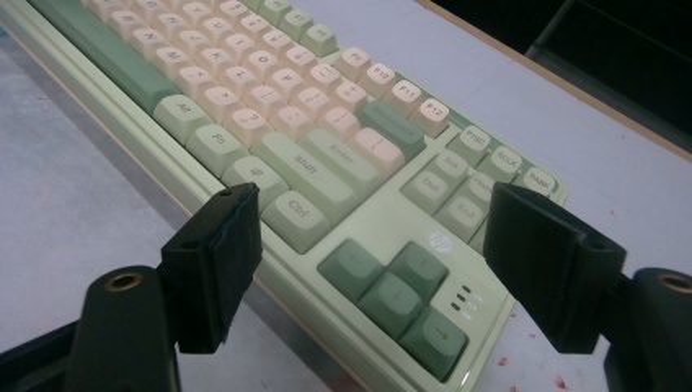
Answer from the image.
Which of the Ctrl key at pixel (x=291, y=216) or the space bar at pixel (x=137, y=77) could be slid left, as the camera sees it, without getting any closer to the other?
the space bar

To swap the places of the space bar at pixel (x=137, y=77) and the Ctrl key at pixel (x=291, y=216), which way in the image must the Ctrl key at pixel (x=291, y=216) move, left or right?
left

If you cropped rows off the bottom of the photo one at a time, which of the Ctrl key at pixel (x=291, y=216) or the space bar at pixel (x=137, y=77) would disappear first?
the Ctrl key

